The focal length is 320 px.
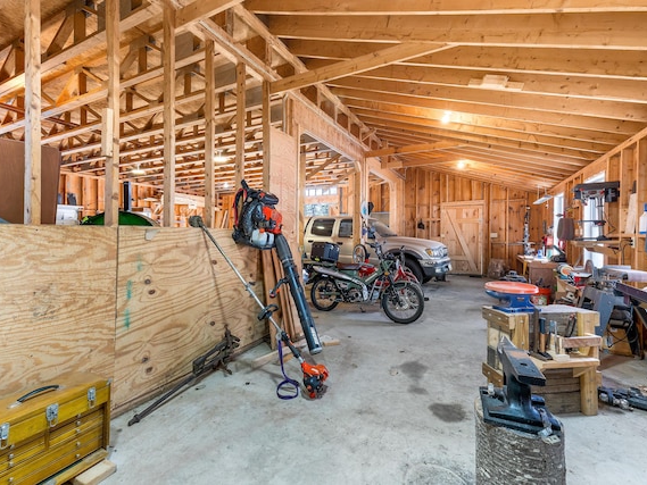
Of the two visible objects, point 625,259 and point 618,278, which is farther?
point 625,259

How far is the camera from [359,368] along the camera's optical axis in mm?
2988

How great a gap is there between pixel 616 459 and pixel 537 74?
333cm

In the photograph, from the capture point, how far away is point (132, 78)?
3.75 m

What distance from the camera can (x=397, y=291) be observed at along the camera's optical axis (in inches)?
177

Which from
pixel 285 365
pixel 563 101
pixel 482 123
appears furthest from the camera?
pixel 482 123

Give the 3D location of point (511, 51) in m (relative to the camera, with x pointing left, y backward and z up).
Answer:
(-1.81, -3.05, 1.84)

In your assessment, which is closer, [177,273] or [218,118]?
[177,273]

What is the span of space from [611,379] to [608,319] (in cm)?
55

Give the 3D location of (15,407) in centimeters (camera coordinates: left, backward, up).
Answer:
(138, -142, -74)

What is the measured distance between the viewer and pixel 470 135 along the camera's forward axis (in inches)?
219

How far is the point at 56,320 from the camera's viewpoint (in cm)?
183

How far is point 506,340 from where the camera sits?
1428mm

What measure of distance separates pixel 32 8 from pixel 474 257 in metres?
10.00

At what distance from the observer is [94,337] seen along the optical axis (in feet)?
6.60

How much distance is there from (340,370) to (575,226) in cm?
549

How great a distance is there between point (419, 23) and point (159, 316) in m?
3.38

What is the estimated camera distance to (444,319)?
4.68 metres

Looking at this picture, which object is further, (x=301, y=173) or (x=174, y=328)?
(x=301, y=173)

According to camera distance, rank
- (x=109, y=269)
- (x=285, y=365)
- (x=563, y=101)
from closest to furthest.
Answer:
(x=109, y=269)
(x=285, y=365)
(x=563, y=101)

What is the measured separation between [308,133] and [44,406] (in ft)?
13.8

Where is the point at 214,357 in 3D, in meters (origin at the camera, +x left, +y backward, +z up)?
(0.96, -2.77, -1.00)

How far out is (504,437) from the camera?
1.14 m
